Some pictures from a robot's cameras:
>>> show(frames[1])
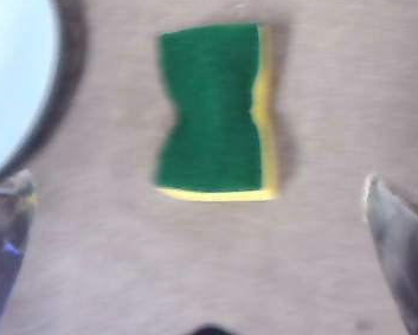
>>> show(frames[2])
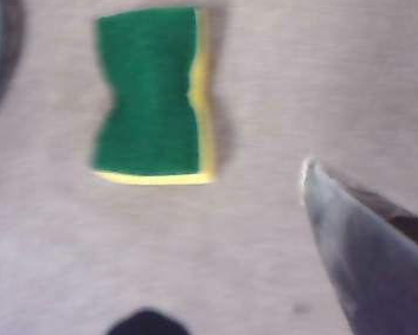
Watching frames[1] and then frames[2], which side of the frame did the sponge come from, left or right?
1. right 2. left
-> 1
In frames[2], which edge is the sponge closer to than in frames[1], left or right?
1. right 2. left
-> 2
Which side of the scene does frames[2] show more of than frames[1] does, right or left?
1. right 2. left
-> 1
